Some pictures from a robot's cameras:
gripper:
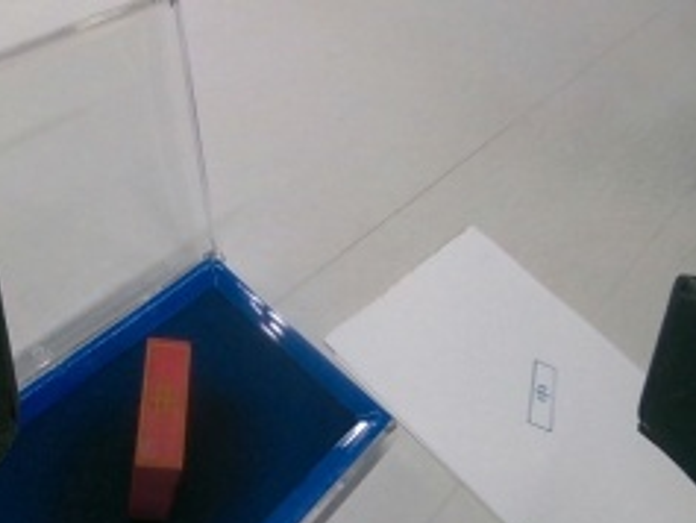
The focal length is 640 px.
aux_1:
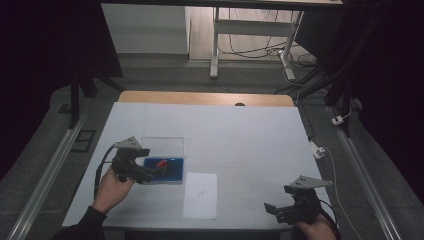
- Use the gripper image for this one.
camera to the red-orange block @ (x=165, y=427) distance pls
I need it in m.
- approximately 0.14 m
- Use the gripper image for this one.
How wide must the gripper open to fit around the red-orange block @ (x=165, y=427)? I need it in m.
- approximately 0.01 m
